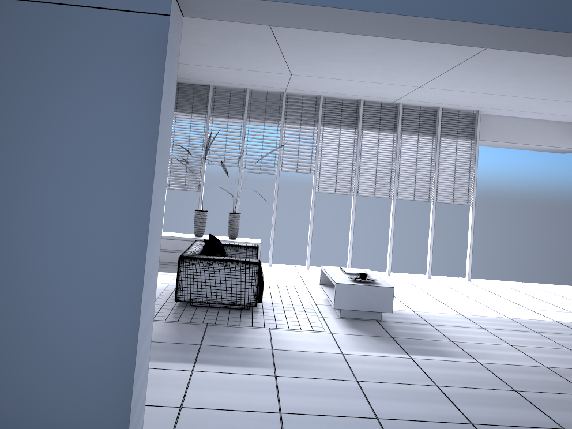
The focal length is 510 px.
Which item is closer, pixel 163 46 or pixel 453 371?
pixel 163 46

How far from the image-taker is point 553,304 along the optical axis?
768 centimetres

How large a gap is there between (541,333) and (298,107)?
5.16m

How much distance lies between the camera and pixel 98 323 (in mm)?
2636

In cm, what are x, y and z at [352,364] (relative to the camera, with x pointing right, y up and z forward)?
(54, -120, 426)

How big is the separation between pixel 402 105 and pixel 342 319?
490 cm

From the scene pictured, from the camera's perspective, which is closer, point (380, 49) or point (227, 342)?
point (227, 342)

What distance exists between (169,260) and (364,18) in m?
6.46

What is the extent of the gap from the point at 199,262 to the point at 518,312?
14.1 feet

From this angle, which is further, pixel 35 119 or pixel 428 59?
pixel 428 59

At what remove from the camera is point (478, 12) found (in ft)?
8.78

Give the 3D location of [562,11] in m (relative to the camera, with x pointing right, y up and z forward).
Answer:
(1.53, 1.12, 2.71)

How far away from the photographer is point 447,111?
9097mm

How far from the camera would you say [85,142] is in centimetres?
258

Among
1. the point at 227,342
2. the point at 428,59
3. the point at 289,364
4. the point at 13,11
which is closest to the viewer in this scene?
the point at 13,11

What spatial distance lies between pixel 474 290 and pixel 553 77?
356cm

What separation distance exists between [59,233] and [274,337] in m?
2.65

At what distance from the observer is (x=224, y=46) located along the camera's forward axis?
6115mm

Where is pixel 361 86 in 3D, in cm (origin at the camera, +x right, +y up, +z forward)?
(118, 200, 779)

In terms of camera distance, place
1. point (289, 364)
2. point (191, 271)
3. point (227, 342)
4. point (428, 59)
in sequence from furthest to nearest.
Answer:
1. point (428, 59)
2. point (191, 271)
3. point (227, 342)
4. point (289, 364)

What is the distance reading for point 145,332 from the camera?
2464mm

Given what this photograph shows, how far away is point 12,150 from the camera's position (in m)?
2.55

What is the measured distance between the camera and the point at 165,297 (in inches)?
235
